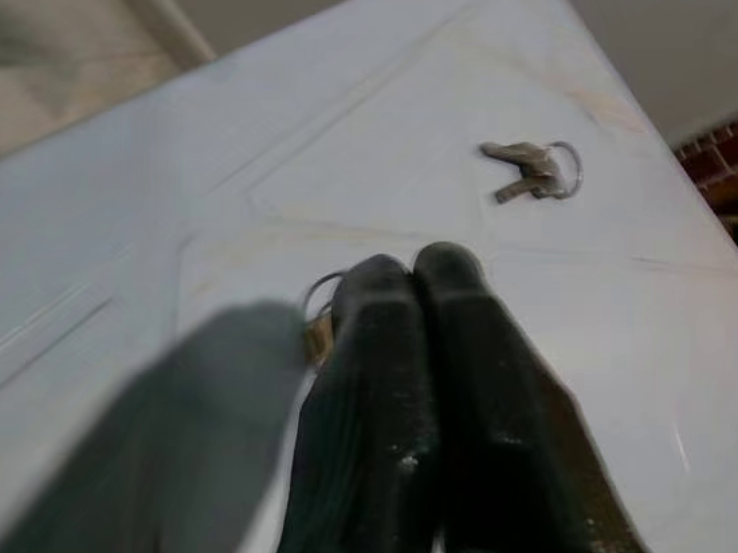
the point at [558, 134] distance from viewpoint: 28 centimetres
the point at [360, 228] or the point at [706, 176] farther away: the point at [706, 176]
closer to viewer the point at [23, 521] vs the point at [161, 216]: the point at [23, 521]
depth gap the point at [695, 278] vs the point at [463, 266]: 25 centimetres
